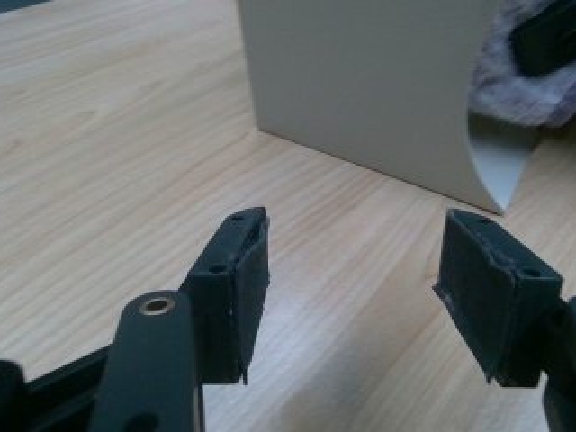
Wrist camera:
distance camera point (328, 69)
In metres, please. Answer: 0.182m
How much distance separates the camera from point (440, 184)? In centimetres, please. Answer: 17.7cm
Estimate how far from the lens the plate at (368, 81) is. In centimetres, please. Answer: 17.5cm
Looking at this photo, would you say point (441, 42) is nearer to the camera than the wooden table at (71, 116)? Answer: Yes
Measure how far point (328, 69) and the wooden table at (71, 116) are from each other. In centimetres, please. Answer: 16.7cm
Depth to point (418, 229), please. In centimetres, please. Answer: 16.5cm
